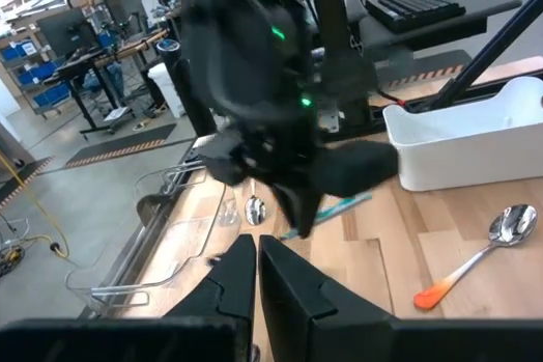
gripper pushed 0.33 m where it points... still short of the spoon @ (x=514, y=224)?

No

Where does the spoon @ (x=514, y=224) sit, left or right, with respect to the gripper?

Right

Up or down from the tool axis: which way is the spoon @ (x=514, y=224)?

Down

